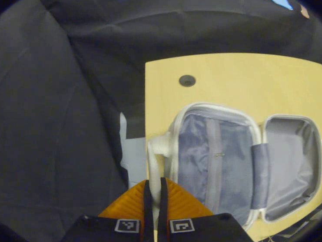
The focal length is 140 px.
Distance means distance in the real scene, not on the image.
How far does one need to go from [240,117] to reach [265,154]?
0.09 meters

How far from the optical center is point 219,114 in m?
0.19

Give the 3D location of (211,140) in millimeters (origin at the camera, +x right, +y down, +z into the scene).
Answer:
(73, 33, 192)

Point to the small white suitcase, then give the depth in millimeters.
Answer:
[213, 154], 187 millimeters

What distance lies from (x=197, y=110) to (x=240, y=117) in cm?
7.6

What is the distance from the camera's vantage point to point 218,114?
19.4 centimetres

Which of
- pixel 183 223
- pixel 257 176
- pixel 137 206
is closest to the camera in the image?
pixel 183 223

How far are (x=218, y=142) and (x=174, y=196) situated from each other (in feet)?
0.42

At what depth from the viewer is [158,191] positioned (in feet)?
0.35

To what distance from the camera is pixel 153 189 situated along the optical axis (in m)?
0.11

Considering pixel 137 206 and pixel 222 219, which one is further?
pixel 137 206

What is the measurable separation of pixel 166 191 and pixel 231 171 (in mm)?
136

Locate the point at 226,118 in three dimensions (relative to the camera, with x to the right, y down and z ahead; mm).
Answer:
(103, -4, 201)

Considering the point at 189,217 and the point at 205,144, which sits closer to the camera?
the point at 189,217

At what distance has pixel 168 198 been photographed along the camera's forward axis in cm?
9.0

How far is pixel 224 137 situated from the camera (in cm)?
19.8

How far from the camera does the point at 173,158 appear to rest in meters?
0.17

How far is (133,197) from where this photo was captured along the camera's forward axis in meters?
0.09

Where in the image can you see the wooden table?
[247, 76]
